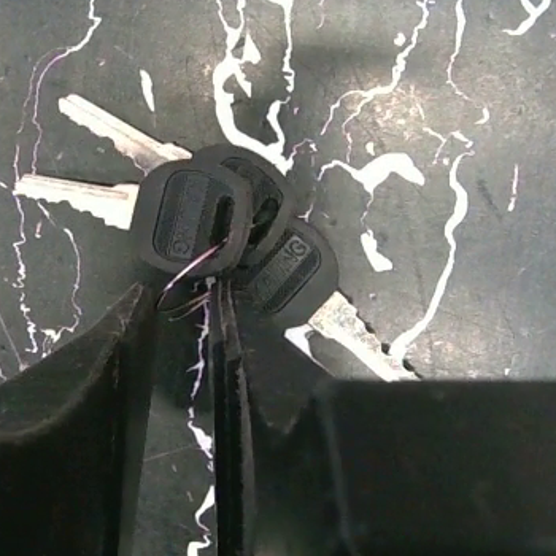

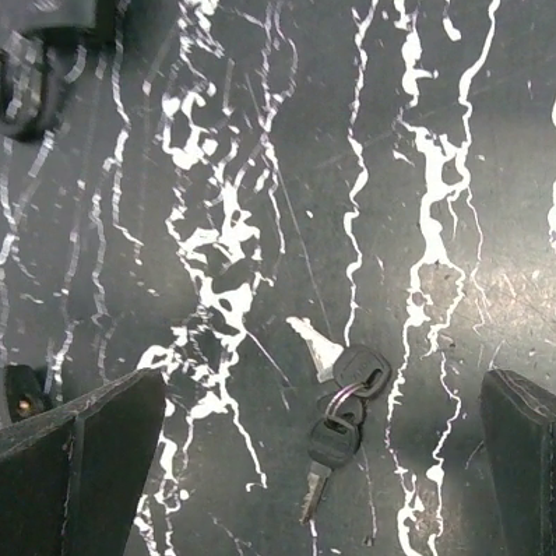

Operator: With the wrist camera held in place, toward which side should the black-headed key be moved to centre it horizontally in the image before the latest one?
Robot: right
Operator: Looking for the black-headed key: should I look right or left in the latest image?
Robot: right
